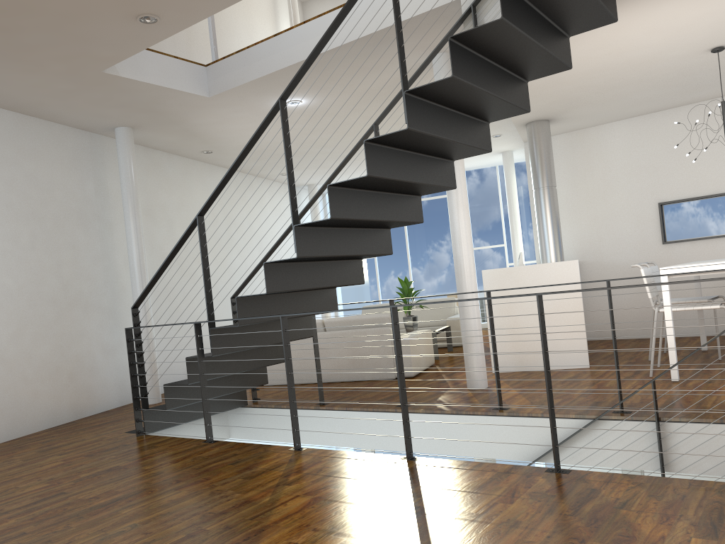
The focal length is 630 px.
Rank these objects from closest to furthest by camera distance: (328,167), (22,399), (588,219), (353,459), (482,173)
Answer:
(353,459)
(22,399)
(588,219)
(328,167)
(482,173)

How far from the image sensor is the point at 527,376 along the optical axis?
188 inches

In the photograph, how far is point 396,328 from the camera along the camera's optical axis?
2.88 meters

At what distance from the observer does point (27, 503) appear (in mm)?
2816

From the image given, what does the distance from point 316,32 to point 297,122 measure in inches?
66.1

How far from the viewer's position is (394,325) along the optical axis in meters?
2.86

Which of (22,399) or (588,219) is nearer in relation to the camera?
(22,399)

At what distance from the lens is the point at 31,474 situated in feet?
11.0

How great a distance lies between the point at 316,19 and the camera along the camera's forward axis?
4227 millimetres

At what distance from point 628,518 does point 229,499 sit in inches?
59.7

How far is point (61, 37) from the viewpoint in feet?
11.7

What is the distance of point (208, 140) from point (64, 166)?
1.45 metres

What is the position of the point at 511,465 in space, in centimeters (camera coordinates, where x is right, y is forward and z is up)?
(62, 262, -74)

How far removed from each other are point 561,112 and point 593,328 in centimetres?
228

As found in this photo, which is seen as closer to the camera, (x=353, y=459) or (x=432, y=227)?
(x=353, y=459)

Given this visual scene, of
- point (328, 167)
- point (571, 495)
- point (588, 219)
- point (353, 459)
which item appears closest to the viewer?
point (571, 495)

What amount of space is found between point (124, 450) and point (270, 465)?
1.17 metres

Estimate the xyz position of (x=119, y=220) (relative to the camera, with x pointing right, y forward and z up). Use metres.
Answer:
(-2.21, 5.70, 0.62)

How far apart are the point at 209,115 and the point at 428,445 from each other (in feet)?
10.9

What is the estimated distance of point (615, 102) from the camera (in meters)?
5.56

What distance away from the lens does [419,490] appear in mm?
2430

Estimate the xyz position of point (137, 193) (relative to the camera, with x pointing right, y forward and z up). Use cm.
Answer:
(-196, 546, 83)

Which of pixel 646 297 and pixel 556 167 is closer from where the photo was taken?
pixel 646 297
